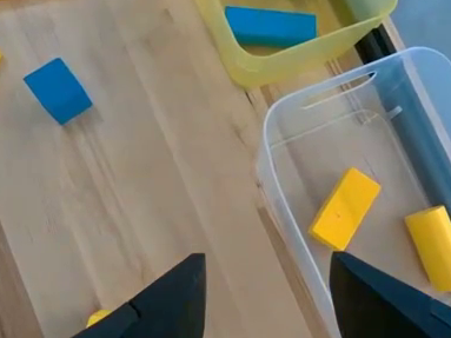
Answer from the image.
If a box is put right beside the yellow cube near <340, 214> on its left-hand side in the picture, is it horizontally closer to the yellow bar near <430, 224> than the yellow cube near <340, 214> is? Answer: No.
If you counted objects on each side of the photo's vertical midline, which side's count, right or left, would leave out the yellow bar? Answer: Left.
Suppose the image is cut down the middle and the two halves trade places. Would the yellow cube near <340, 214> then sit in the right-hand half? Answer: No.
